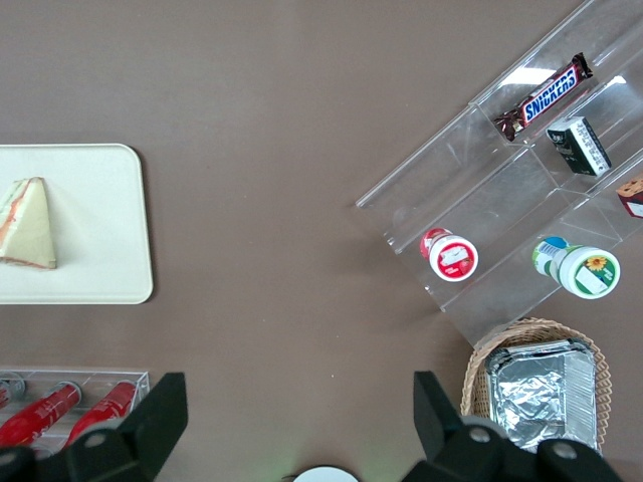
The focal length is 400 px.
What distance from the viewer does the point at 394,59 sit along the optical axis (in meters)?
0.558

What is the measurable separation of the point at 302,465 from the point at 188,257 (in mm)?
414

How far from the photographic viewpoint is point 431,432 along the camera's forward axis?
0.382 feet

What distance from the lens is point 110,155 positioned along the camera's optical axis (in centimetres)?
59.4

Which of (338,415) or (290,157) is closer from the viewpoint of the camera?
(290,157)

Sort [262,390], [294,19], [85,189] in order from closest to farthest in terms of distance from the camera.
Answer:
1. [294,19]
2. [85,189]
3. [262,390]

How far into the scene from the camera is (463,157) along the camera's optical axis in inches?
22.91

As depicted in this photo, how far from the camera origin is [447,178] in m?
0.589

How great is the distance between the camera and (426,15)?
0.546 metres

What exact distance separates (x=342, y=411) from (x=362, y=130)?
18.24 inches

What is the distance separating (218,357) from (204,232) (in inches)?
8.41

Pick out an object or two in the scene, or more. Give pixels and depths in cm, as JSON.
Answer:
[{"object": "tray", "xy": [101, 201], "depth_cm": 60.9}]

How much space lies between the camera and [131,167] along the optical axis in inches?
23.46

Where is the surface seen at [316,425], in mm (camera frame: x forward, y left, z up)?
(685, 18, -321)

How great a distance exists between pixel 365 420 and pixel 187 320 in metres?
0.342

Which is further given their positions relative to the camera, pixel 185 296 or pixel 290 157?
pixel 185 296

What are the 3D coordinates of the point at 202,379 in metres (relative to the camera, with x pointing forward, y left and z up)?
(0.673, 0.210, -0.237)

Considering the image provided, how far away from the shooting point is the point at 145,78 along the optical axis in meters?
0.575
